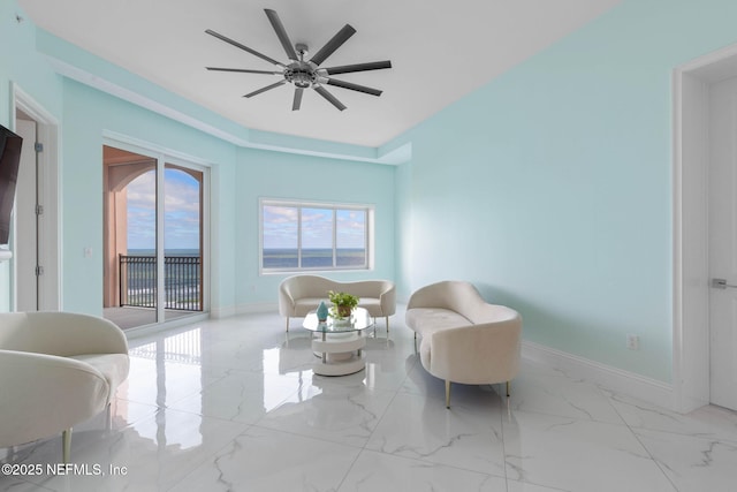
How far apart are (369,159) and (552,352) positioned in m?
4.83

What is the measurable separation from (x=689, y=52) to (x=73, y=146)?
5.73 m

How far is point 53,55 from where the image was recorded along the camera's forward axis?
3.09 m

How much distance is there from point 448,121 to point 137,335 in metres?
5.23

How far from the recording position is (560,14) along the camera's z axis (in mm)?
2789

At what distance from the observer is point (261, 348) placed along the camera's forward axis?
3.90 m

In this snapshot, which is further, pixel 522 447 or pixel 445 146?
pixel 445 146

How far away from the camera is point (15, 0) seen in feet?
8.65

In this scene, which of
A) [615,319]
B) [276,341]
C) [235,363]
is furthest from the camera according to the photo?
[276,341]

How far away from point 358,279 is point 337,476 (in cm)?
519

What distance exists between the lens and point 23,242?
325cm

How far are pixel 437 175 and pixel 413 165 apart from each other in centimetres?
68

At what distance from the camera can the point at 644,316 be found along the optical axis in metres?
2.57

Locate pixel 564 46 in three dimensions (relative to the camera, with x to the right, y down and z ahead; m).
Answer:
(1.87, -1.90, 3.10)

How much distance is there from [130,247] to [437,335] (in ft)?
15.4

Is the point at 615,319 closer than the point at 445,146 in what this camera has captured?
Yes

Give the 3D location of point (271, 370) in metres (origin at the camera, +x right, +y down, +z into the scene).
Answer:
(-0.96, 1.23, 3.21)

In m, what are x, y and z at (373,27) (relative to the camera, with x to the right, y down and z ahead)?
(0.05, -1.96, 2.91)

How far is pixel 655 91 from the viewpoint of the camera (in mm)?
2475

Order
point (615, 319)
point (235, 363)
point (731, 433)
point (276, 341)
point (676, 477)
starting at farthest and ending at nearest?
point (276, 341) > point (235, 363) > point (615, 319) > point (731, 433) > point (676, 477)

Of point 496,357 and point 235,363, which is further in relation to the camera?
point 235,363

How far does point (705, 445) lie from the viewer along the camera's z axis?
198cm

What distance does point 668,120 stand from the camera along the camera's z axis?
94.7 inches
